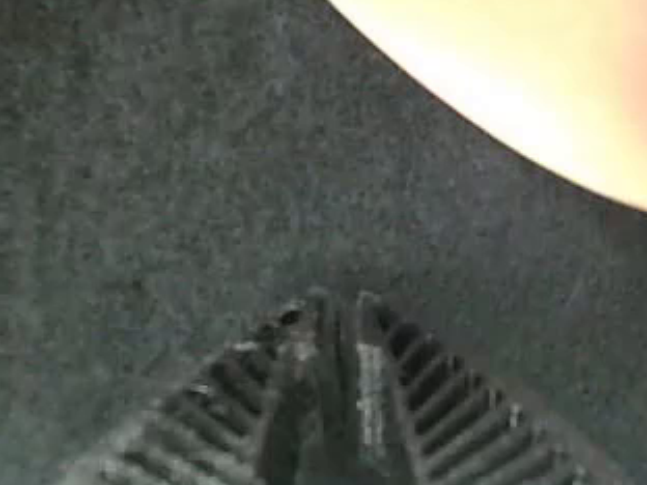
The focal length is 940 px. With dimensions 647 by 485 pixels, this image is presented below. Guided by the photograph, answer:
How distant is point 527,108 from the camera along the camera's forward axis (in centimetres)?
13.6

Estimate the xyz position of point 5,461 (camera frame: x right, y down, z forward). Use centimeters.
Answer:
(-4.3, 3.0, 13.5)

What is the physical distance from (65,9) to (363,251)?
0.185ft

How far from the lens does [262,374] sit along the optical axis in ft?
0.372

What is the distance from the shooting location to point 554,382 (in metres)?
0.142

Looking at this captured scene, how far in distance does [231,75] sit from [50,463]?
0.198 ft

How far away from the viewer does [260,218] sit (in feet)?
0.440

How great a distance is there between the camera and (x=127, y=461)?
3.85 inches

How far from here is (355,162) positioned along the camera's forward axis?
0.139 meters

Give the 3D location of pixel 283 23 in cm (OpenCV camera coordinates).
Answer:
(-0.6, -3.3, 14.1)

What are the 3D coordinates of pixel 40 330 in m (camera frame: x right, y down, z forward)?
(-0.039, 0.012, 0.134)

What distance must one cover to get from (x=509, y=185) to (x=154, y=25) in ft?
0.191

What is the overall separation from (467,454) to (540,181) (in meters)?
0.057

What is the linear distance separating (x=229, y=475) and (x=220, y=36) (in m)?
0.071

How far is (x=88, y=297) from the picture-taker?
0.134 m

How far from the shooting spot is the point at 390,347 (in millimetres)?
120

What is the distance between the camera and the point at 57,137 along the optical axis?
13.9cm
